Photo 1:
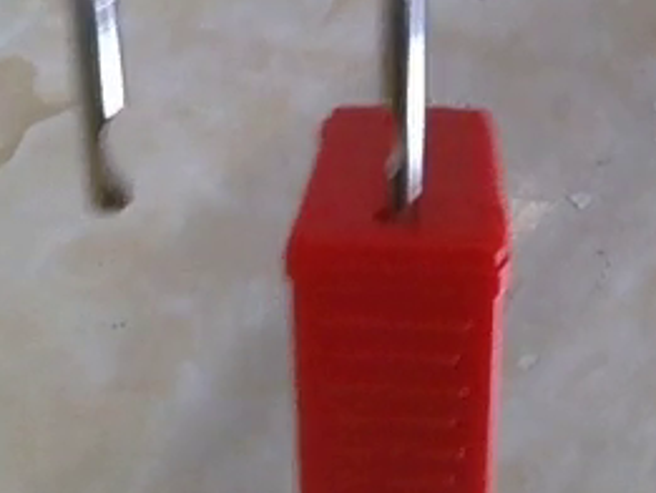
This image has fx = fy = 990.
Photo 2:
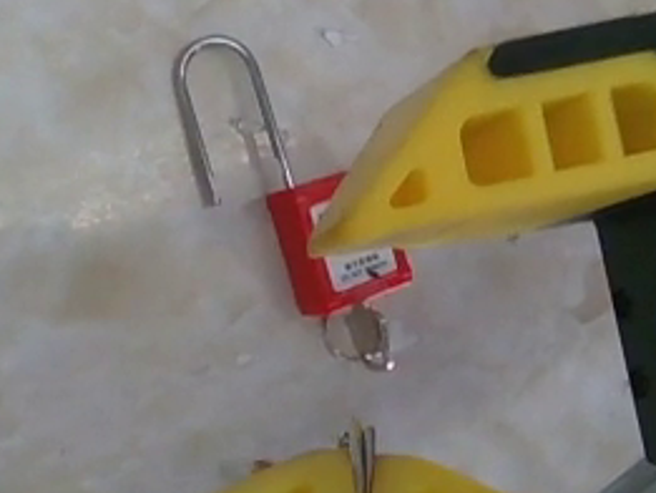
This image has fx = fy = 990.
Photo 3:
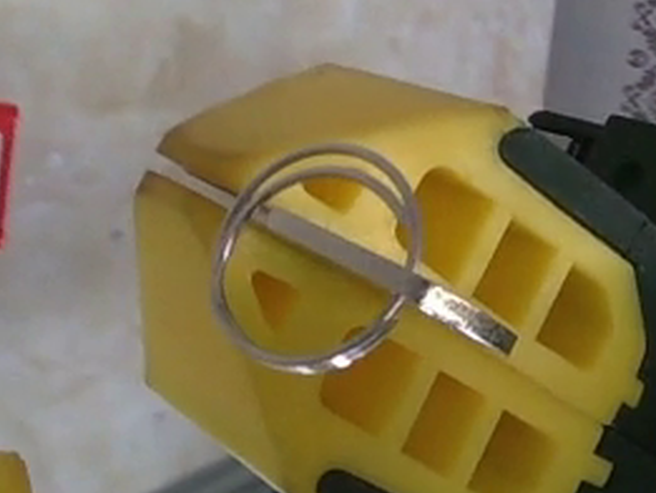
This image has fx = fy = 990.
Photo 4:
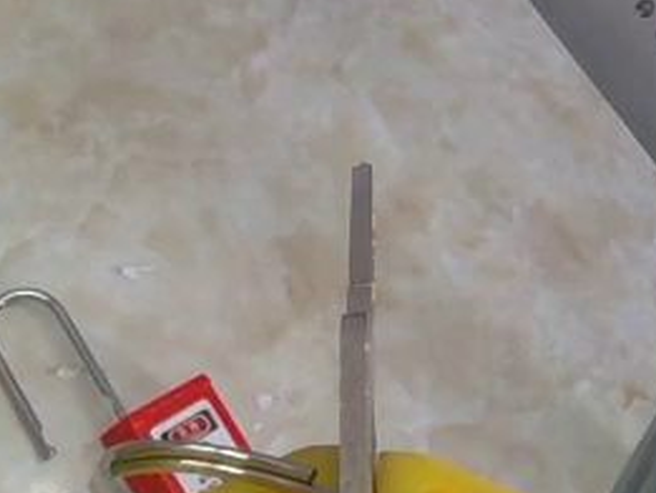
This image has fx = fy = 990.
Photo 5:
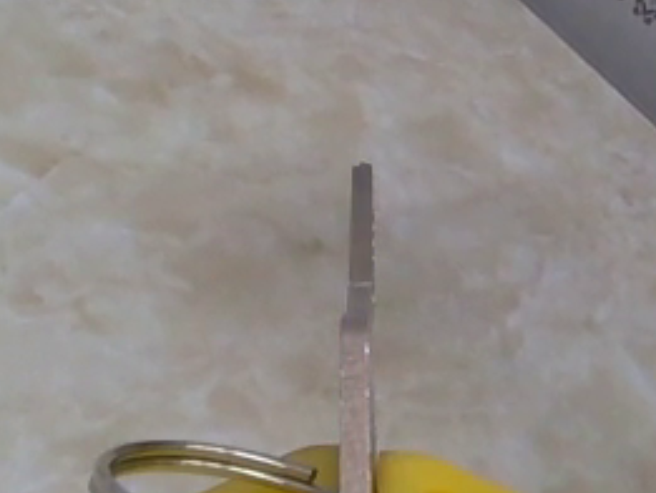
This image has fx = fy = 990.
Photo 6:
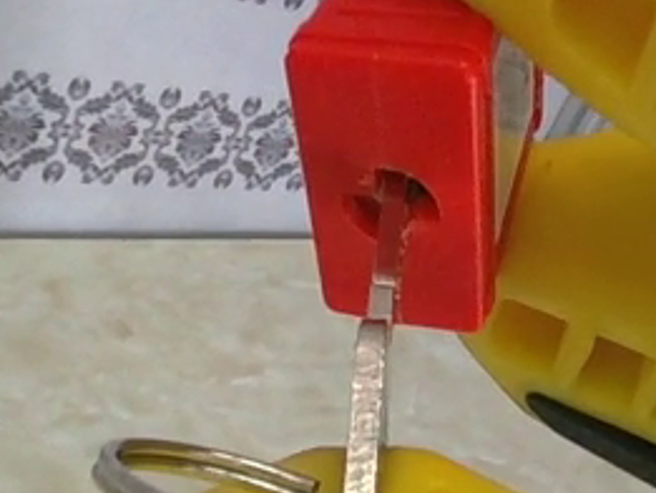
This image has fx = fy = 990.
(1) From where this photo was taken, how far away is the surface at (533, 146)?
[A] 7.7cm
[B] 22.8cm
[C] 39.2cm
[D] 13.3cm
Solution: D
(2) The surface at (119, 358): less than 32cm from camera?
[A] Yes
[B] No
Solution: B
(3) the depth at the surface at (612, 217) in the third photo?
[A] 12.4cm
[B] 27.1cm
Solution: A
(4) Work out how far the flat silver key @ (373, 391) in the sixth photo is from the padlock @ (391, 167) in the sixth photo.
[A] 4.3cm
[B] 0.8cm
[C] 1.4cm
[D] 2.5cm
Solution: D
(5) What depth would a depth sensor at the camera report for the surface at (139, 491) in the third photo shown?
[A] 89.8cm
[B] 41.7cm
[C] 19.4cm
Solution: B
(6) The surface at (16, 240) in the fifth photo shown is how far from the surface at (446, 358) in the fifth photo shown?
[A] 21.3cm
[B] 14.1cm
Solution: A
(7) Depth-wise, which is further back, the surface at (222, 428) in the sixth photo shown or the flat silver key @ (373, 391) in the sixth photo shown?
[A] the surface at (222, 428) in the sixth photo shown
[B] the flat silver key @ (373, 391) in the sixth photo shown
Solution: A
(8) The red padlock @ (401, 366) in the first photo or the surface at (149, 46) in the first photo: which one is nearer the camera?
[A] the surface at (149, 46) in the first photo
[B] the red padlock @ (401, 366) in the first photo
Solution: B
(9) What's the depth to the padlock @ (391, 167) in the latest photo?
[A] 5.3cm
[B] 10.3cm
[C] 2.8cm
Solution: B
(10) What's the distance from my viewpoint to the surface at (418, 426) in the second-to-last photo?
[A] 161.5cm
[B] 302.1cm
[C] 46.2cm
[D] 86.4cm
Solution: C
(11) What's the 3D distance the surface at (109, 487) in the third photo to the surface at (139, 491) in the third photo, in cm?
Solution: 1.8cm
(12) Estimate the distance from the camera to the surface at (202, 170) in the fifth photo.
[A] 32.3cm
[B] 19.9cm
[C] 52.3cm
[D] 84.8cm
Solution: C
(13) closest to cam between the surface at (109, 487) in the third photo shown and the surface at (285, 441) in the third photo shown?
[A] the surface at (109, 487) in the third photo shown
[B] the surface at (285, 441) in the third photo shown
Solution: B
